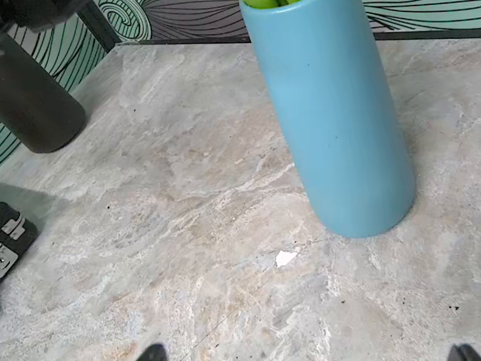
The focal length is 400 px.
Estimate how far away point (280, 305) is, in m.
0.356
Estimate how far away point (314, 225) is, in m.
0.400
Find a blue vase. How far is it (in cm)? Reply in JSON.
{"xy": [317, 52], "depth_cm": 24.5}
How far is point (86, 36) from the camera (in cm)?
83.2
